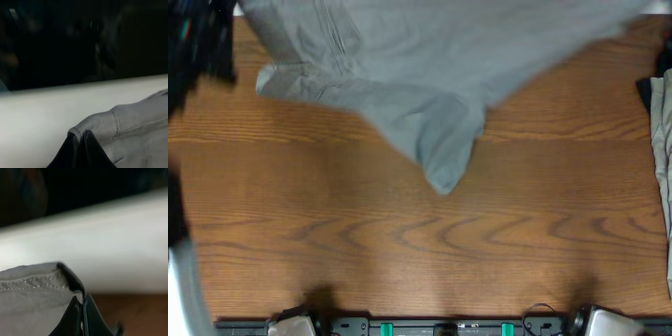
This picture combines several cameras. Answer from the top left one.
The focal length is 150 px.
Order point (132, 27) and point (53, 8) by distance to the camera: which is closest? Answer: Point (53, 8)
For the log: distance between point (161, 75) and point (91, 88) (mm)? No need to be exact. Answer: Roughly 445 mm
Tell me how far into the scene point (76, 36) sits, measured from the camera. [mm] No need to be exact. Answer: Roughly 560 mm
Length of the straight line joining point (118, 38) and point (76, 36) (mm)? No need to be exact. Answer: Roughly 192 mm
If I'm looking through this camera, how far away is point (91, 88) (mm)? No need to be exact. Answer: Roughly 647 mm
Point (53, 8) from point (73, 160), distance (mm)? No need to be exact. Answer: Roughly 521 mm
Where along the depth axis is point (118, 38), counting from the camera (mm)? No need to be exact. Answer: Roughly 641 mm
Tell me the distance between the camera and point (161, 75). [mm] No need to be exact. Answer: Roughly 840 mm
